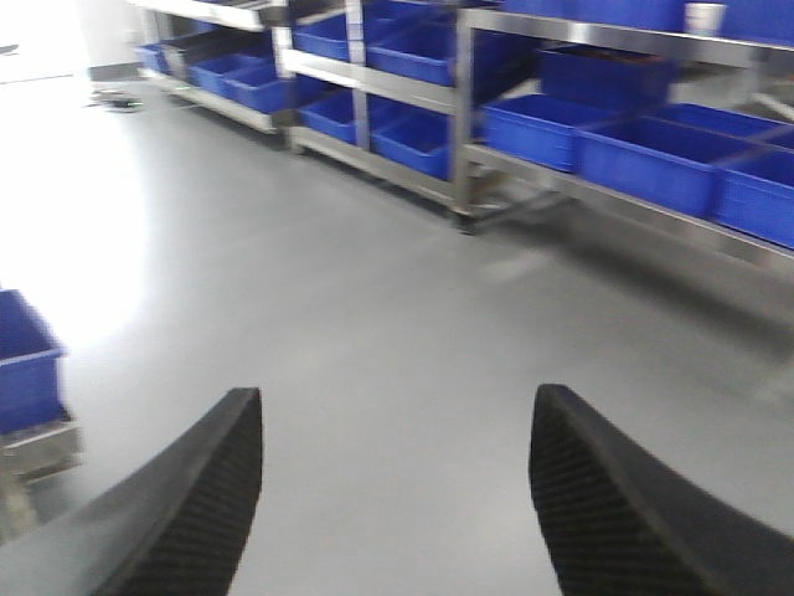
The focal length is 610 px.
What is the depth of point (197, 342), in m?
1.941
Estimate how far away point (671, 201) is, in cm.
184.6
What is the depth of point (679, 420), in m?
1.424
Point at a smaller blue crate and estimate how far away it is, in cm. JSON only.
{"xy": [26, 373], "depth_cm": 113.6}
